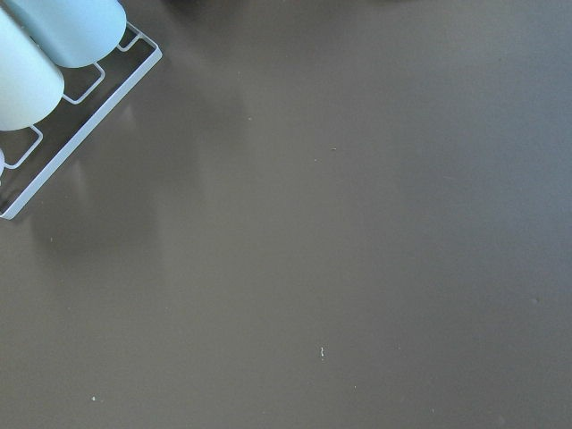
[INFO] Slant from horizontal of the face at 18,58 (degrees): 65°
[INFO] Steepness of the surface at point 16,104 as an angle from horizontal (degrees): 63°
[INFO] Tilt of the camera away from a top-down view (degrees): 10°
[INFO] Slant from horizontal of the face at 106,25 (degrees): 66°
